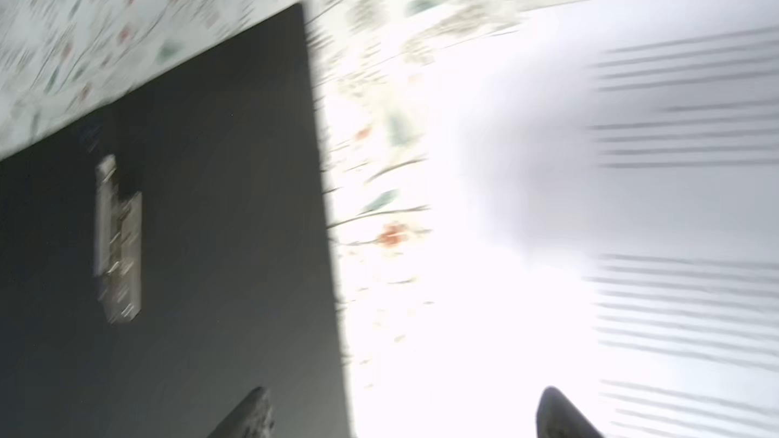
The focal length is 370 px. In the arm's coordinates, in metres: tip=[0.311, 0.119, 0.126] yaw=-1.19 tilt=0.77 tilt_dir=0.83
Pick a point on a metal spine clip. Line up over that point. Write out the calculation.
Metal spine clip: pixel (118, 214)
Spot straight below the gripper: (485, 341)
Offset right in the image ~ -0.335 m
Offset up in the image ~ 0.090 m
Image right, in the arm's axes = (cos(yaw), sin(yaw)) = (cos(-1.19), sin(-1.19)) = (0.372, -0.928)
Image up, in the arm's axes = (-sin(yaw), cos(yaw)) = (0.928, 0.372)
Move = offset right * image right + offset up * image up = -0.335 * (0.372, -0.928) + 0.090 * (0.928, 0.372) = (-0.041, 0.344) m
New position = tip + move = (0.311, 0.119) + (-0.041, 0.344) = (0.270, 0.463) m
Length of the move = sqrt((-0.041)**2 + 0.344**2) = 0.346 m
Lined up before moving (within 0.02 m)? 0.346 >= 0.02, so no
